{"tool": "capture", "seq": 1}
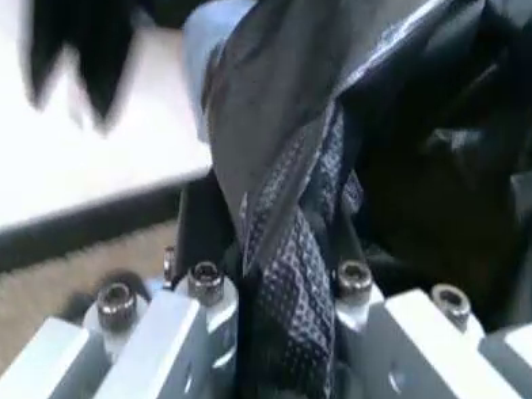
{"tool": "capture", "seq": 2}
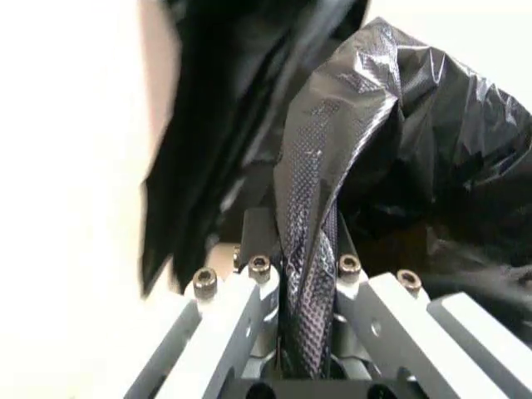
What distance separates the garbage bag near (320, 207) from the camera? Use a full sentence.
The z-distance from the camera to the garbage bag near (320, 207) is 9.4cm.
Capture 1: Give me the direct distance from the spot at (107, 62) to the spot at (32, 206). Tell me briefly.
Straight-line distance, the spot at (107, 62) to the spot at (32, 206): 20.2cm.
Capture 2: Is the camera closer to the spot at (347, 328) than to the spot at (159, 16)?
Yes.
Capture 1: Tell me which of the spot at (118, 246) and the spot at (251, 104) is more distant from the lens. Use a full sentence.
In terms of distance to the camera, between the spot at (118, 246) and the spot at (251, 104) the larger belongs to the spot at (118, 246).
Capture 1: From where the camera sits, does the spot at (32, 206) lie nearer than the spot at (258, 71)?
No.
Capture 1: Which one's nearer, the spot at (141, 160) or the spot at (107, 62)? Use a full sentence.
Between the spot at (141, 160) and the spot at (107, 62), the one more in the foreground is the spot at (107, 62).
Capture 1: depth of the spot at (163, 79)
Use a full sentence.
The spot at (163, 79) has a depth from the camera of 42.6cm.
